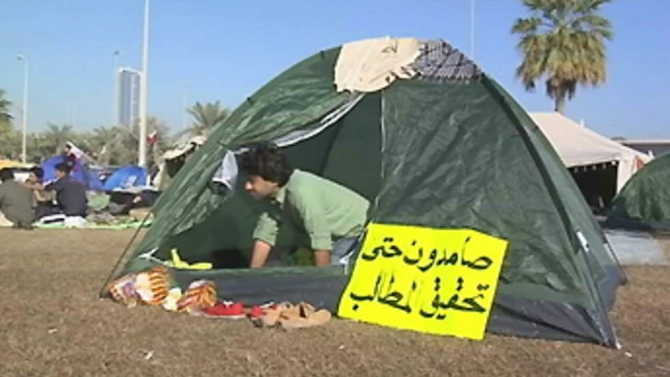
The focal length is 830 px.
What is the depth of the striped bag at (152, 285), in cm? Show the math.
Edges: (155, 266), (155, 305)
Physical span ≈ 28.1 cm
Apparent span = 305 − 266 = 39 px
Distance from the camera = focal length × physical span ÷ apparent span = 830 × 28.1 ÷ 39 = 598.0 cm
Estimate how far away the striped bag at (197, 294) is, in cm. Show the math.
Edges: (178, 300), (217, 299)
Physical span ≈ 27.6 cm
Apparent span = √((217 − 178)² + (300 − 299)²) = 39 px
Distance from the camera = focal length × physical span ÷ apparent span = 830 × 27.6 ÷ 39 = 587.4 cm
